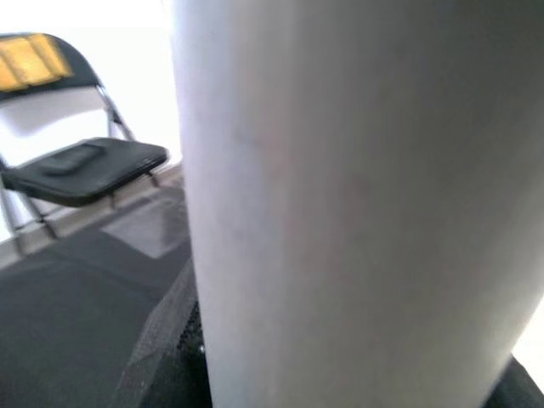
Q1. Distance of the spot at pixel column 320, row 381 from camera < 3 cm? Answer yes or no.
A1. No

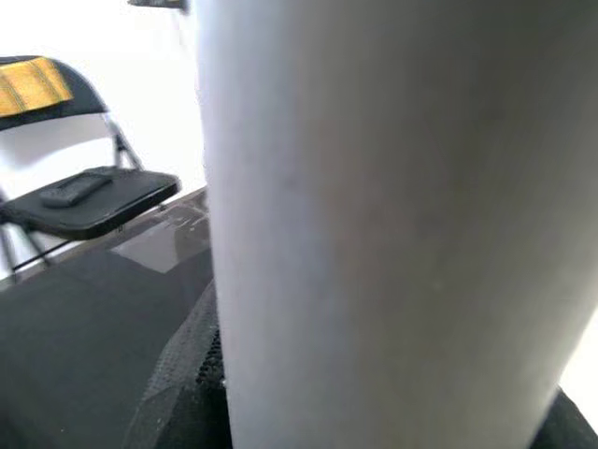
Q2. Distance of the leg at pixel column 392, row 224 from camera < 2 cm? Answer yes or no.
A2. No

